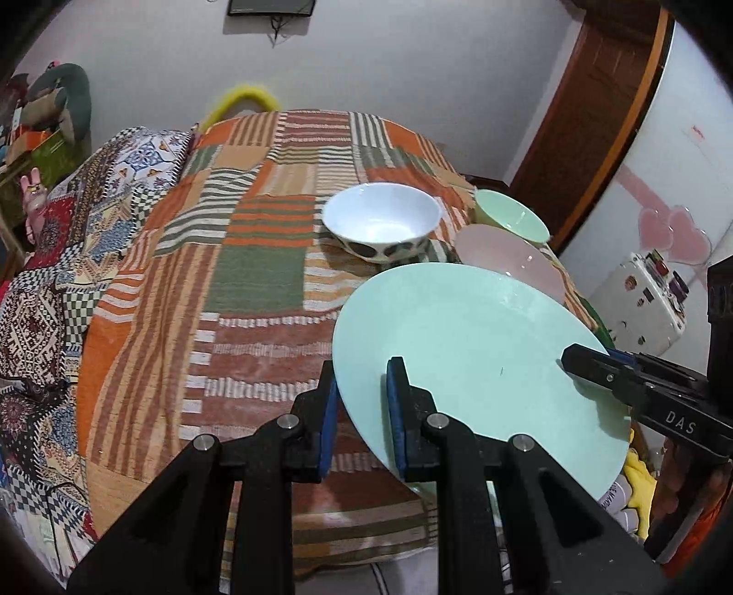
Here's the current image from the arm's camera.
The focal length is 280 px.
Who's farther from the camera here, the mauve bowl at x=509, y=256 or the striped patchwork blanket at x=257, y=284?

mauve bowl

Who's farther from the camera here, the mint-green plate at x=467, y=348 or the small green bowl at x=509, y=213?

small green bowl

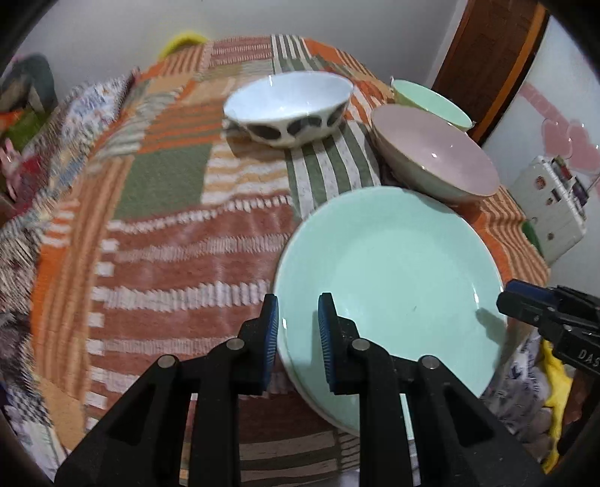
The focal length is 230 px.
Who's farther from the camera here, the spotted bowl at x=289, y=109 or the mint plate at x=390, y=270?

spotted bowl

Who's farther from the camera here, the point at x=313, y=159 or the point at x=231, y=217?

point at x=313, y=159

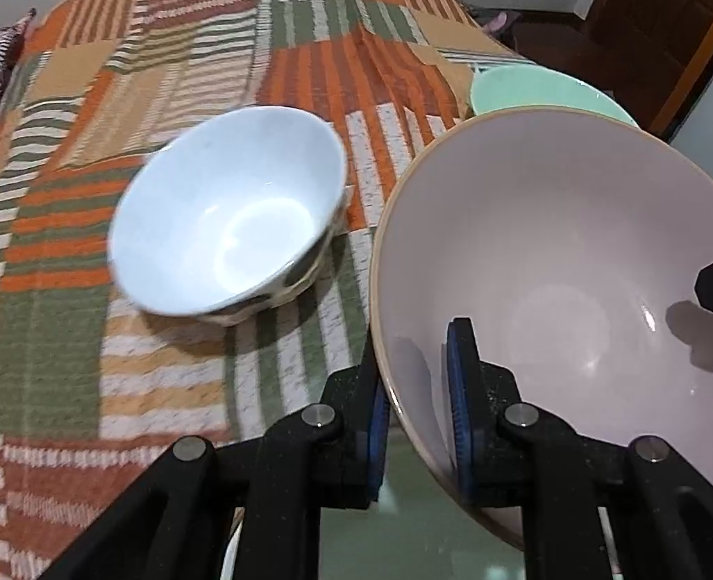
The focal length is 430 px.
Who's farther from the camera here, the white bowl at x=230, y=210 or the pink bowl at x=575, y=275?

white bowl

Who's farther from the camera here, the point at x=642, y=105 or the point at x=80, y=26?

point at x=642, y=105

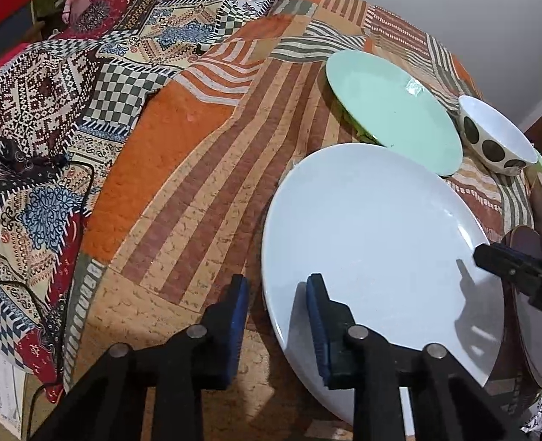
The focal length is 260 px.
Who's farther from the camera here, the point at x=283, y=186 or the point at x=381, y=77?

point at x=381, y=77

Who's farther from the camera here, the white plate at x=373, y=256 or the point at x=164, y=333?

white plate at x=373, y=256

